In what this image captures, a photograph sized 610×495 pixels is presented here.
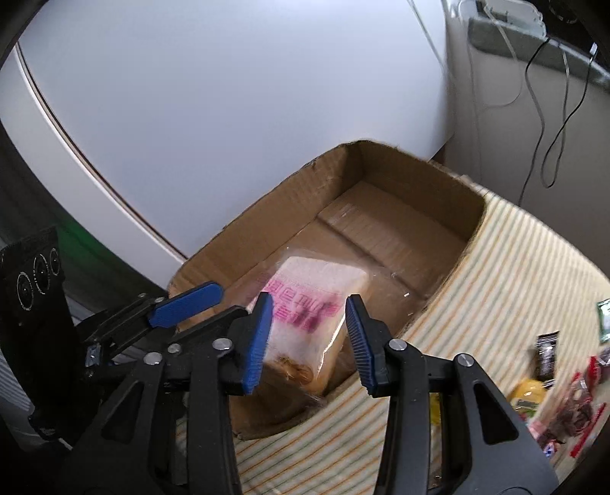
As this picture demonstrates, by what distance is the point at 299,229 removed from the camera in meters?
0.266

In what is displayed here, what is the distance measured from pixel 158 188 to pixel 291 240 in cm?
15.1

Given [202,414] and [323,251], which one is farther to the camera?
[323,251]

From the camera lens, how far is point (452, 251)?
0.629 feet

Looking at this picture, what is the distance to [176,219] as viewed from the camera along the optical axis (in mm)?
197

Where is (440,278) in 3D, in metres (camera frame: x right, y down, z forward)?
(0.118, 0.033, 0.181)

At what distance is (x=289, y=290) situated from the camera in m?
0.175

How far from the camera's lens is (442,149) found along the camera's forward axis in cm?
52.5

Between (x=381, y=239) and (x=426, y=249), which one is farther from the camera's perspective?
(x=381, y=239)

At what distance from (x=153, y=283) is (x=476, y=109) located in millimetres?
664

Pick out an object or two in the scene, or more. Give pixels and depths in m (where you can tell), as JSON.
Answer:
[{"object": "box", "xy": [419, 179], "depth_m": 0.206}, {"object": "striped cloth", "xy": [515, 259]}]

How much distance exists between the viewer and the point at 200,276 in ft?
0.732

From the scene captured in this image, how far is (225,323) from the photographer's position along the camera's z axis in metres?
0.121

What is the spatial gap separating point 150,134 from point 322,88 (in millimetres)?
182

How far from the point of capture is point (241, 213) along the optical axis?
23.9cm

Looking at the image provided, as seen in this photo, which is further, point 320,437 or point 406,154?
point 406,154

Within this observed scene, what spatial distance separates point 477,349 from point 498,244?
107 millimetres

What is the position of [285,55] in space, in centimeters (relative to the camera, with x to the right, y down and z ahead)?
(-2.1, -18.0, 17.4)
